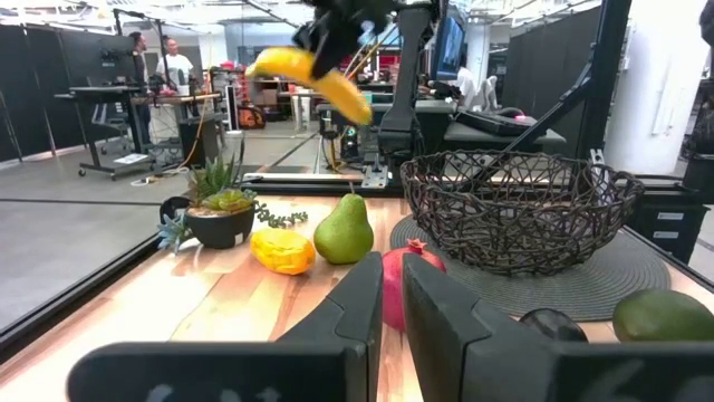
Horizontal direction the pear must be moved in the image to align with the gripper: right.
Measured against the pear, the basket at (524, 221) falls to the right in the image.
